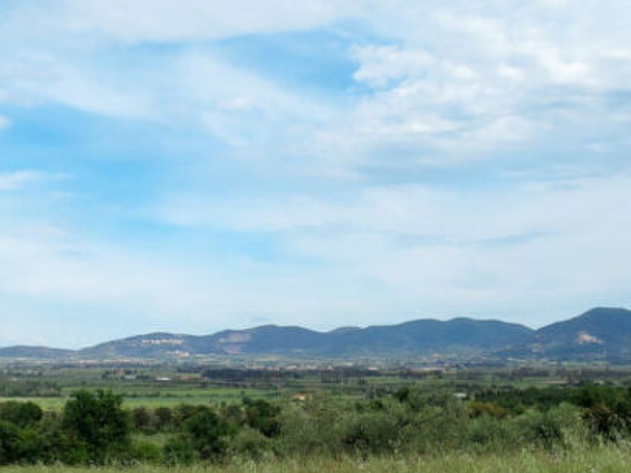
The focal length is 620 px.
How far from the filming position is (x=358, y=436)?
1198 inches

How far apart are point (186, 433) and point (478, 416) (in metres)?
36.2

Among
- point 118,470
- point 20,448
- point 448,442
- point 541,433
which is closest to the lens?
point 118,470

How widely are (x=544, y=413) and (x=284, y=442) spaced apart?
637 inches

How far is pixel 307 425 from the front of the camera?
31750 mm

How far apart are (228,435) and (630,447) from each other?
4949 cm

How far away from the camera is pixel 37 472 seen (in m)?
14.6

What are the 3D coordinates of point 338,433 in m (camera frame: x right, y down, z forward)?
(1.19, 10.09, 30.37)

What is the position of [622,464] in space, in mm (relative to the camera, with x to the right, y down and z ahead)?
(3487, 2626, 6788)

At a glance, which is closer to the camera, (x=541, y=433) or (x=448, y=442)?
(x=448, y=442)

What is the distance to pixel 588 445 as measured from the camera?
391 inches

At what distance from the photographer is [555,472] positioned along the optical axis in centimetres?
700

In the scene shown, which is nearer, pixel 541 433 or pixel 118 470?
pixel 118 470

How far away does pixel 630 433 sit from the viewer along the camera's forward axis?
1169 centimetres

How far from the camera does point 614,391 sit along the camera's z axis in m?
53.3

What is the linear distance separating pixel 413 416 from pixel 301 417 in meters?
6.06

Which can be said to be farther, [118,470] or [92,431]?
[92,431]

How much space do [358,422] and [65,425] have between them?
157 feet

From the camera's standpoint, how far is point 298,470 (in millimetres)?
9099

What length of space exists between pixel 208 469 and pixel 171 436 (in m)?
54.9

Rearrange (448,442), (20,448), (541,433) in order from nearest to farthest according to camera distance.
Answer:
(448,442) → (541,433) → (20,448)

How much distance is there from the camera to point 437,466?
8.52m

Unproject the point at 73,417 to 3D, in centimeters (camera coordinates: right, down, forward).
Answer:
(-2603, 1999, 6559)
